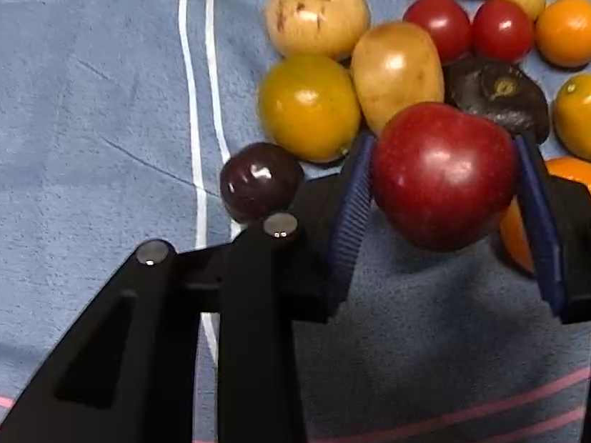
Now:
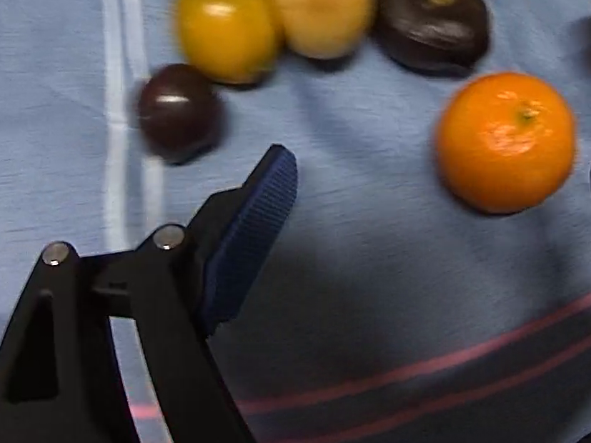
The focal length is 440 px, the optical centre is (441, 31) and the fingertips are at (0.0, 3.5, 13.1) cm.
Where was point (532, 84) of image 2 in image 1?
[587, 169]
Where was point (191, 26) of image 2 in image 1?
[279, 110]
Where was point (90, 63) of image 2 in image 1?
[169, 131]
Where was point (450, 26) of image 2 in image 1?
[513, 115]
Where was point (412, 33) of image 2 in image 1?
[480, 121]
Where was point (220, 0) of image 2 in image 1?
[306, 88]
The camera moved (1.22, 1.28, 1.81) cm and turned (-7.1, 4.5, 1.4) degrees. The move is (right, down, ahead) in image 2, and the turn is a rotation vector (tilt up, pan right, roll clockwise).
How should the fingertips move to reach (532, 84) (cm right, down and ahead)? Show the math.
Match in image 1: (587, 169)
Lens distortion: too large to triangulate
Estimated depth: about 13.6 cm
Right of the camera = (x - centre x) * depth / focal length = (532 - 441) * 13.6 / 440 = 2.8 cm
Down from the camera = (y - centre y) * depth / focal length = (84 - 31) * 13.6 / 440 = 1.6 cm
From the fingertips = (right, down, depth) - fingertips = (2.8, 1.6, 13.6) - (0.0, 3.5, 13.1) = (2.8, -1.9, 0.5) cm
Between the fingers? maybe
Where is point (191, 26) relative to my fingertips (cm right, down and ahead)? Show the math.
Match in image 1: (279, 110)
Lens distortion: too large to triangulate
Estimated depth: about 11.9 cm
Right of the camera: about -7.6 cm
Down from the camera: about -0.1 cm
From the fingertips = (right, down, depth) - fingertips = (-7.6, -0.1, 11.9) - (0.0, 3.5, 13.1) = (-7.6, -3.6, -1.2) cm
Between the fingers? no
